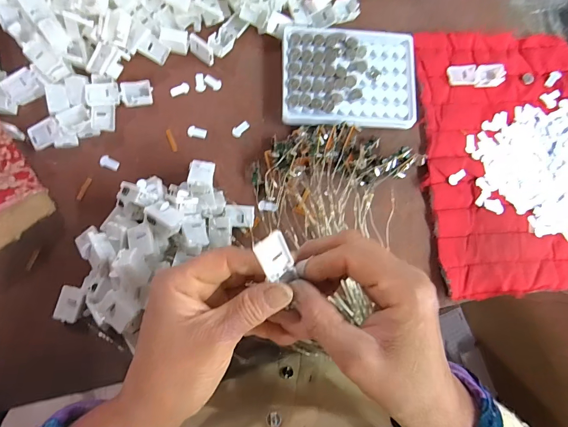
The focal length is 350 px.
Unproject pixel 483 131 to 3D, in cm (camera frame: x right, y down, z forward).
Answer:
(20.6, -8.4, 36.4)

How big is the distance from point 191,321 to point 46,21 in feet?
0.987

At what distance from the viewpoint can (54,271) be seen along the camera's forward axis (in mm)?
310

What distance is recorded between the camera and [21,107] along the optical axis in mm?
329

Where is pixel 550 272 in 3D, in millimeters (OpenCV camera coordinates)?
(265, 59, 352)

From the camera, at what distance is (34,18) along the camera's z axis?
0.313 m

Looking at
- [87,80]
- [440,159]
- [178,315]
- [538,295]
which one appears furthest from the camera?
[538,295]

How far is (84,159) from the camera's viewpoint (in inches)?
12.92

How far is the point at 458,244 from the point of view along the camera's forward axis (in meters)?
0.347

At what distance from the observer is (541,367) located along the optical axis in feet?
2.403

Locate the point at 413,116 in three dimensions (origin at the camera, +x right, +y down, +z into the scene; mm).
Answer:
(128, -96, 350)

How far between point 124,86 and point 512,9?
42.4cm

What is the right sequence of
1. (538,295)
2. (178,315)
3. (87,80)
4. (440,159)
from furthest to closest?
(538,295), (440,159), (87,80), (178,315)

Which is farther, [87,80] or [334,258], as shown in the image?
[87,80]

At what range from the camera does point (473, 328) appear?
90.4cm

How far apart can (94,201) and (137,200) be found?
0.238 ft

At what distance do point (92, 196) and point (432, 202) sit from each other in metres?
0.323

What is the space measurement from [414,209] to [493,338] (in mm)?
676

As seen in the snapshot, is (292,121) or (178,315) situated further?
(292,121)

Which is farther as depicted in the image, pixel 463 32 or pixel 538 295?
pixel 538 295

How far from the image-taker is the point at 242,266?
21.7 cm

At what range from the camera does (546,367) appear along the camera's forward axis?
2.369 ft

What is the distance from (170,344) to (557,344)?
2.565ft
